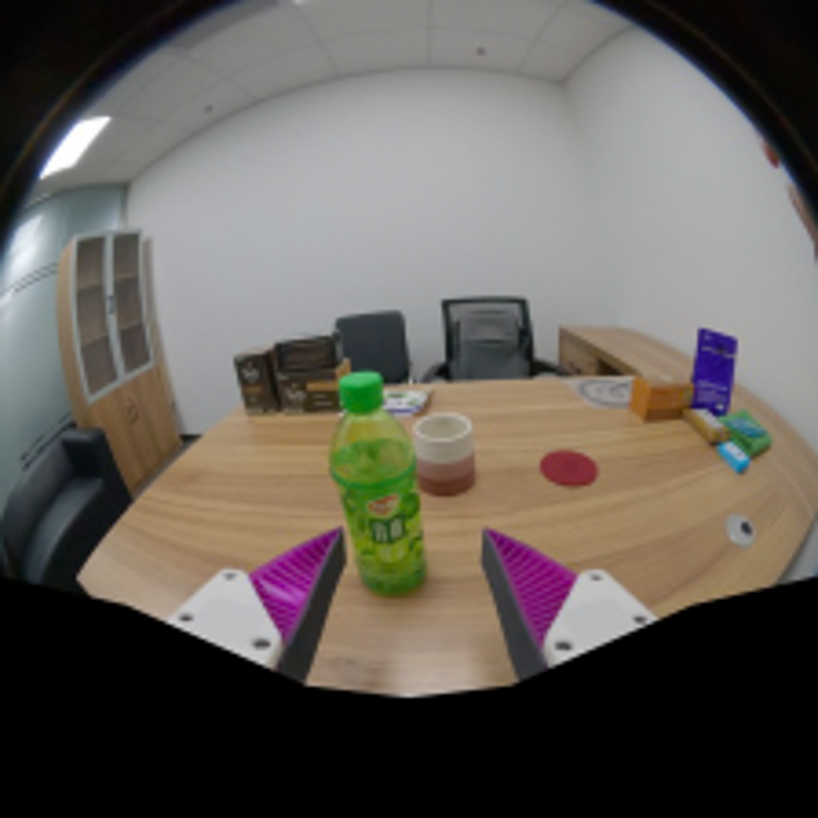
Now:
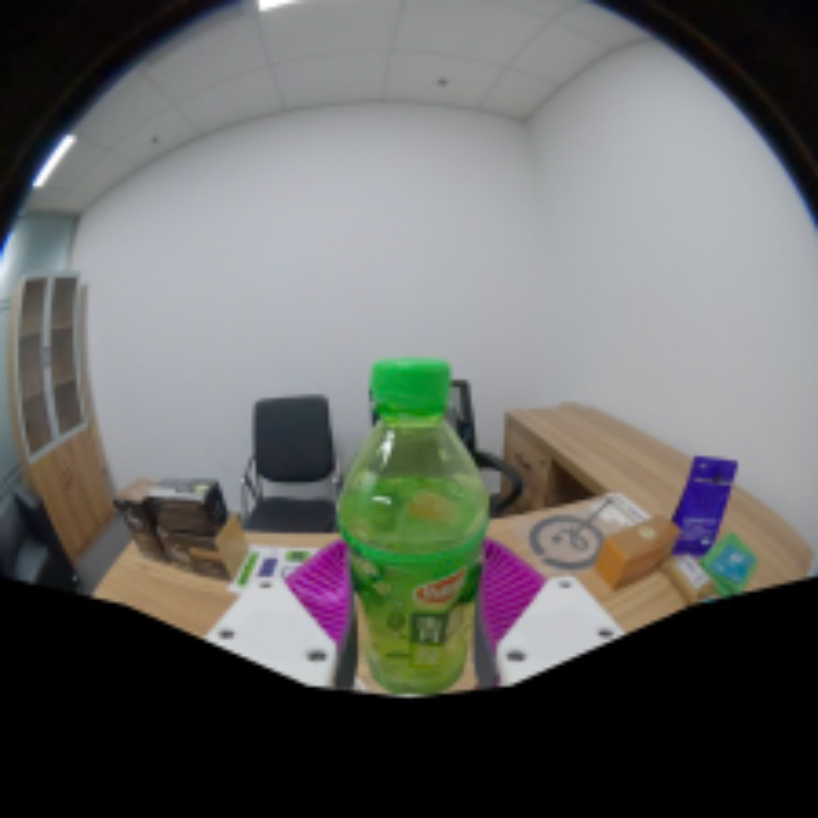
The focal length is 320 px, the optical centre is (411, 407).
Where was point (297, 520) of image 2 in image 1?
hidden
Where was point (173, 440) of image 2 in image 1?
hidden
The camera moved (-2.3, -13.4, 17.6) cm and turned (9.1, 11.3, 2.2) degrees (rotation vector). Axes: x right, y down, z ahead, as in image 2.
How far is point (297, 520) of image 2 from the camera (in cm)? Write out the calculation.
Match in image 1: hidden, so can't triangulate
Estimated depth ≈ 121.6 cm
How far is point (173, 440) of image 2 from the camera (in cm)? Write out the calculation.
Match in image 1: hidden, so can't triangulate
Estimated depth ≈ 151.0 cm
